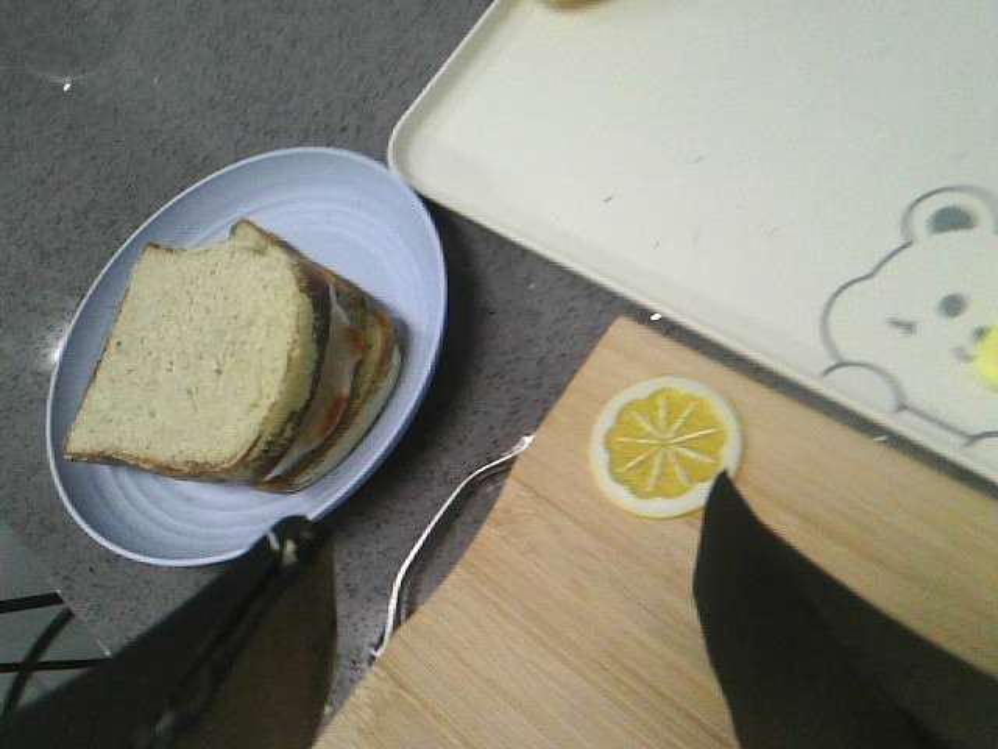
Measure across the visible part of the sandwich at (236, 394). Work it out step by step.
Physical size ~ 10.5 cm
Edge pixels: (203, 479), (294, 248)
Size in the image = sqrt((294 - 203)**2 + (479 - 248)**2) = 248 px
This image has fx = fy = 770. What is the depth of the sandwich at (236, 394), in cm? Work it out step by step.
Distance from the camera = focal length * physical size / size in the image = 770 * 10.5 / 248 = 32.6 cm
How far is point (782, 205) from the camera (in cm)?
34.8
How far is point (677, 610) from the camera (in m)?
0.28
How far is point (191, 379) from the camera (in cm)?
34.2
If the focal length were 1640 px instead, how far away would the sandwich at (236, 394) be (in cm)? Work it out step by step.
Distance from the camera = focal length * physical size / size in the image = 1640 * 10.5 / 248 = 69.4 cm
